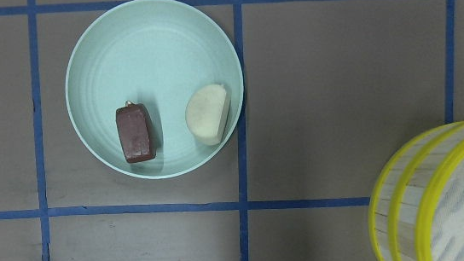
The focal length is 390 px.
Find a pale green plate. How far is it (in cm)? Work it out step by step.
Position in the image: (151, 51)
Edges: (66, 88), (242, 88)
Apparent span = 242 - 66 = 176 px
Actual span ≈ 20.0 cm
Depth = focal length · actual span / apparent span = 390 · 20.0 / 176 = 44.3 cm
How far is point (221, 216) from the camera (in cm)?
47.5
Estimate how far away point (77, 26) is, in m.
0.47
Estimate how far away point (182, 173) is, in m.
0.45
